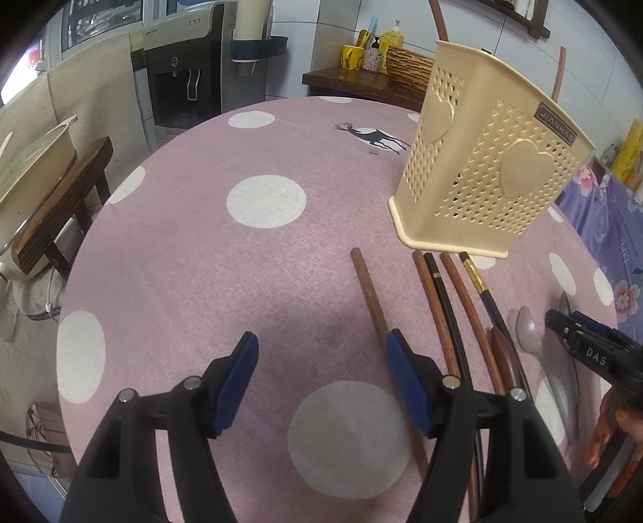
Comparing point x=320, y=276 and point x=447, y=154, the smaller distance from the camera belongs to point x=447, y=154.
The camera sees point x=262, y=295 at a depth of 149 millimetres.
Point x=323, y=289 and point x=205, y=429 differ in depth, and the closer of them is point x=205, y=429.
Point x=466, y=393 lies at roughly 63 millimetres from the camera.
Judging by eye, point x=343, y=121 is 325 millimetres from the camera.
The straight-line distance between point x=343, y=121 and point x=320, y=276 is 285 millimetres.
